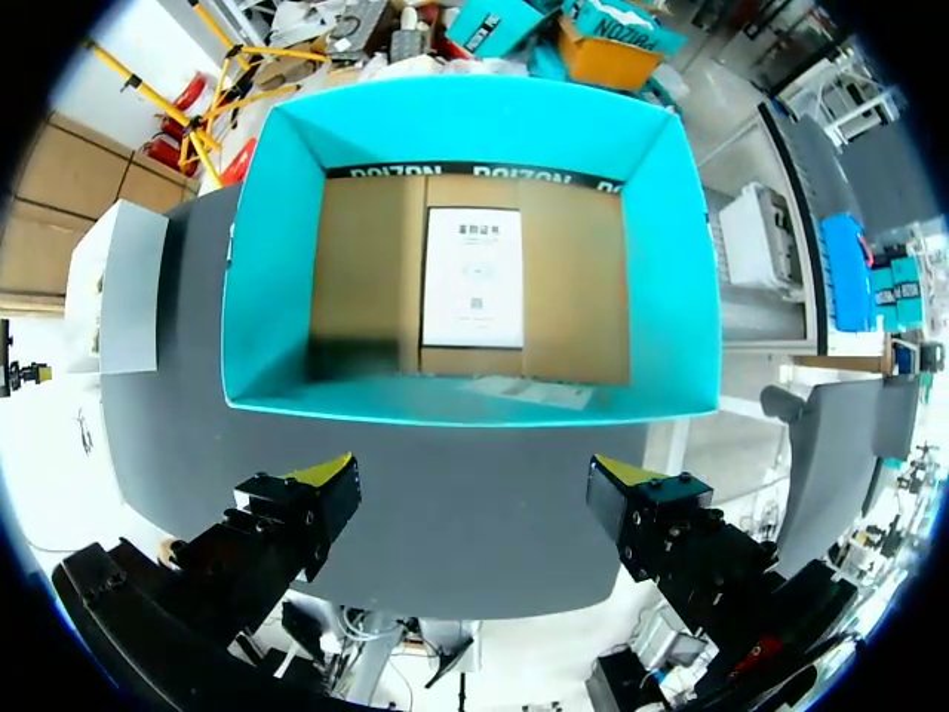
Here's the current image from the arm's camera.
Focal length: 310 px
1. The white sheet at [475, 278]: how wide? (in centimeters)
11.1 cm.
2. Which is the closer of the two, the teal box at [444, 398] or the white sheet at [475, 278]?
The teal box.
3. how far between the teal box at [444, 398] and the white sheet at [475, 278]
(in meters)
0.164 m.
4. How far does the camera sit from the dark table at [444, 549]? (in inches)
13.9 in.
